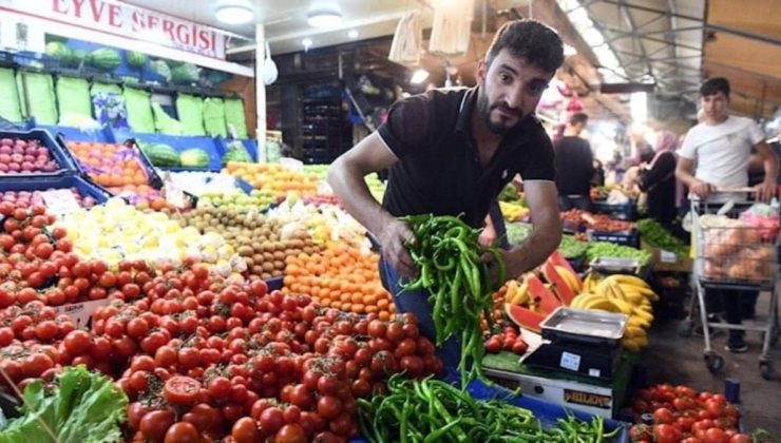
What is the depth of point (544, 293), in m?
4.40
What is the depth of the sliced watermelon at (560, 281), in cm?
469.7
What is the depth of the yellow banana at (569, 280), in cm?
488.3
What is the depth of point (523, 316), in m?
4.05
